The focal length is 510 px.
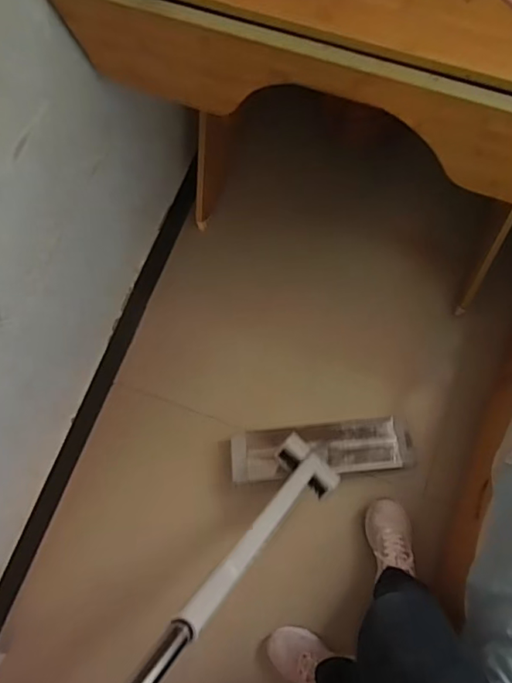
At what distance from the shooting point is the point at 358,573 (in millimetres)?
1132

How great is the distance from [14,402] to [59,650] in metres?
0.63

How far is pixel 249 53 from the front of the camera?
0.68 meters

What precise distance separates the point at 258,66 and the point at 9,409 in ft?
2.36

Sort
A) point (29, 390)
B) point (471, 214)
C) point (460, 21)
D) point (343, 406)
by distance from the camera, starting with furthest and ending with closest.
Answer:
point (343, 406) → point (471, 214) → point (29, 390) → point (460, 21)

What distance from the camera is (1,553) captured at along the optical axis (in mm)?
1084

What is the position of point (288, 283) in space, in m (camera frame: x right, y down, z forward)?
(0.095, -0.160, 1.440)

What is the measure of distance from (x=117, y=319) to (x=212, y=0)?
2.391ft

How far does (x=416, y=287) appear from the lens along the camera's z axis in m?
1.37

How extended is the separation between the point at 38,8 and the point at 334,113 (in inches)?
29.77

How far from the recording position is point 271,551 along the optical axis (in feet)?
3.78

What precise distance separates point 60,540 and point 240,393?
56.6 cm

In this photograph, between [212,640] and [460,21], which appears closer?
[460,21]

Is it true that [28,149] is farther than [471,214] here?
No

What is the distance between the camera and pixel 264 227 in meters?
1.42

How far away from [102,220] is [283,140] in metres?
0.54

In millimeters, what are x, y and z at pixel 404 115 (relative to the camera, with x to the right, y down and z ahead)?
(192, -289, 660)

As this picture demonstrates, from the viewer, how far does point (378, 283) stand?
1.40 m

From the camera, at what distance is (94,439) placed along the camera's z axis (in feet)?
4.18

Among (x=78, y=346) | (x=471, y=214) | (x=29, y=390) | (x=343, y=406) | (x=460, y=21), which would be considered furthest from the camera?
(x=343, y=406)

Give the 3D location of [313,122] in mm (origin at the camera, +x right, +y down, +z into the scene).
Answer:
(148, -548, 1309)

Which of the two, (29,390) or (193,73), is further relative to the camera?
(29,390)

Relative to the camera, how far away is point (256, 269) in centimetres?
143.5
